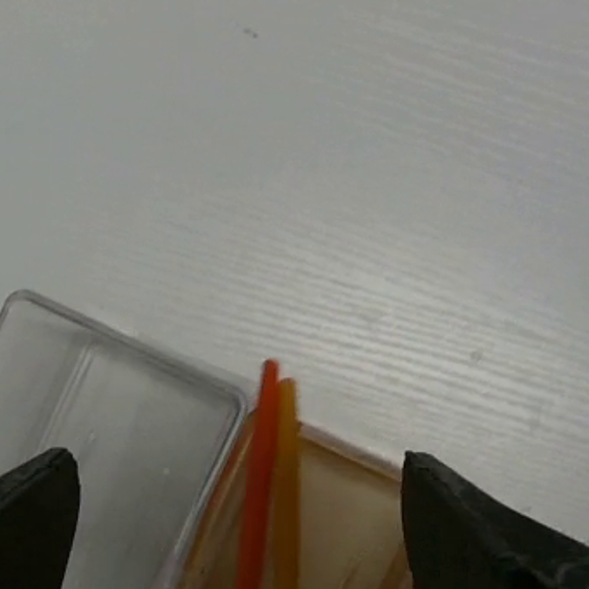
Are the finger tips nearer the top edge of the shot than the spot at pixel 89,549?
yes
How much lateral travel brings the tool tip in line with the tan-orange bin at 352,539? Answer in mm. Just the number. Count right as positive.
40
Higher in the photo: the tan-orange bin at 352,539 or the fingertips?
the fingertips
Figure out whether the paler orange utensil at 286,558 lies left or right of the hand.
right
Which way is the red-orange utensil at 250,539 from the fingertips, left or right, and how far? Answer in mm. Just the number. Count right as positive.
1
